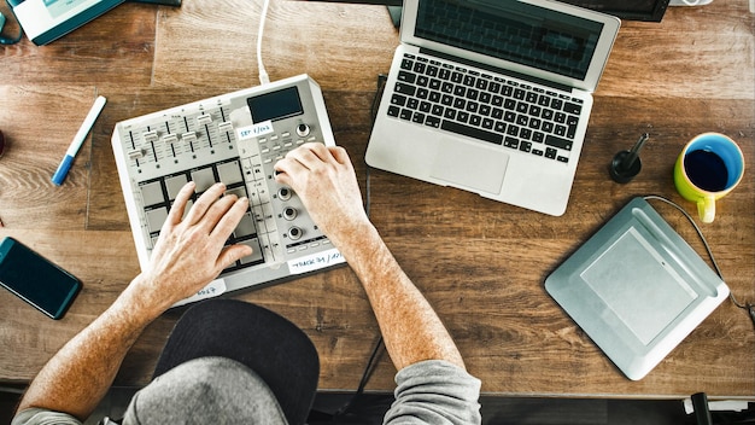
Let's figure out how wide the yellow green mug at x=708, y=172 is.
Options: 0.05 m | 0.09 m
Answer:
0.09 m
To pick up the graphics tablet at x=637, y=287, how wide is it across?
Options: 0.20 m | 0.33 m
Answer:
0.20 m
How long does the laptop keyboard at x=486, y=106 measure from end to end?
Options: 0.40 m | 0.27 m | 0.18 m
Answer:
0.27 m
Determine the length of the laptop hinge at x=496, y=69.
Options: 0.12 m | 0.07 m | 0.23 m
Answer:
0.23 m
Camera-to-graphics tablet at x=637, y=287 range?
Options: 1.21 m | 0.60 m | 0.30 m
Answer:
1.21 m
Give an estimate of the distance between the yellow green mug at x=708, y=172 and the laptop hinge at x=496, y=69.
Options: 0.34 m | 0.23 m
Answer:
0.34 m
